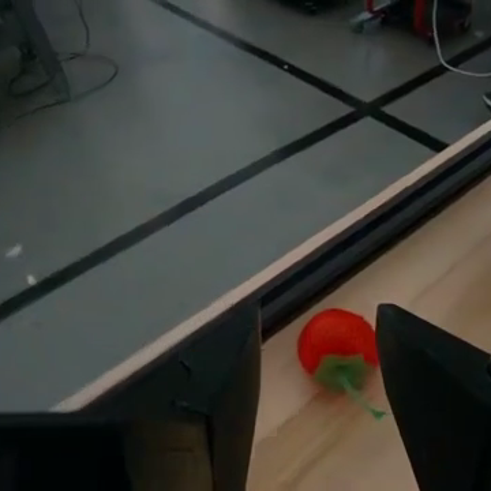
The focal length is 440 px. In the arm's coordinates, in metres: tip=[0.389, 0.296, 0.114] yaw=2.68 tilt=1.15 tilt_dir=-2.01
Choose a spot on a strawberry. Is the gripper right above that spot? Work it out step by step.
Strawberry: at (338, 359)
Going straight down, the gripper lands at: (318, 488)
Offset right in the image: about 0.012 m
Offset up in the image: about 0.045 m
Image right, in the arm's axes = (cos(yaw), sin(yaw)) = (cos(2.68), sin(2.68)) = (-0.895, 0.445)
Image up, in the arm's axes = (-sin(yaw), cos(yaw)) = (-0.445, -0.895)
Move = offset right * image right + offset up * image up = 0.012 * (-0.895, 0.445) + 0.045 * (-0.445, -0.895) = (-0.031, -0.035) m
New position = tip + move = (0.389, 0.296) + (-0.031, -0.035) = (0.358, 0.261) m
Distance to move = sqrt((-0.031)^2 + (-0.035)^2) = 0.047 m
Lined up (within 0.02 m)? 0.047 >= 0.02, so no
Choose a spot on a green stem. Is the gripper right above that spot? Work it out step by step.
Green stem: at (351, 389)
Going straight down, the gripper lands at: (318, 488)
Offset right in the image: about 0.018 m
Offset up in the image: about 0.037 m
Image right, in the arm's axes = (cos(yaw), sin(yaw)) = (cos(2.68), sin(2.68)) = (-0.895, 0.445)
Image up, in the arm's axes = (-sin(yaw), cos(yaw)) = (-0.445, -0.895)
Move = offset right * image right + offset up * image up = 0.018 * (-0.895, 0.445) + 0.037 * (-0.445, -0.895) = (-0.033, -0.025) m
New position = tip + move = (0.389, 0.296) + (-0.033, -0.025) = (0.356, 0.271) m
Distance to move = sqrt((-0.033)^2 + (-0.025)^2) = 0.041 m
Lined up (within 0.02 m)? 0.041 >= 0.02, so no
